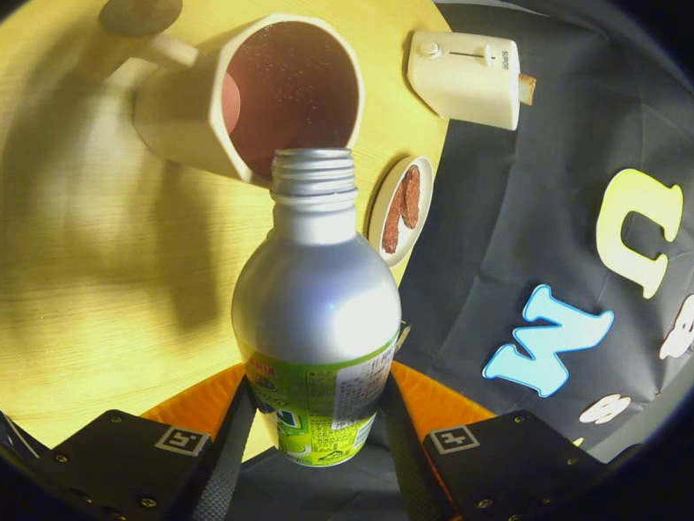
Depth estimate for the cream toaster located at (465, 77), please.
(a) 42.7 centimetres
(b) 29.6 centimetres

b

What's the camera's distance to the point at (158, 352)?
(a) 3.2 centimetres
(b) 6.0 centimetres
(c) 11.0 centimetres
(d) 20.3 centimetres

d

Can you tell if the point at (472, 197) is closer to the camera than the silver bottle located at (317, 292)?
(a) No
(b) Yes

a

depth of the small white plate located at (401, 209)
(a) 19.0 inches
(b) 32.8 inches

a

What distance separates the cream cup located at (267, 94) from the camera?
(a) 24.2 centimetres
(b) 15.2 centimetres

b

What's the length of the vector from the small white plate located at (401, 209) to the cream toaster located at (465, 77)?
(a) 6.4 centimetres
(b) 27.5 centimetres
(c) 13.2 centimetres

b

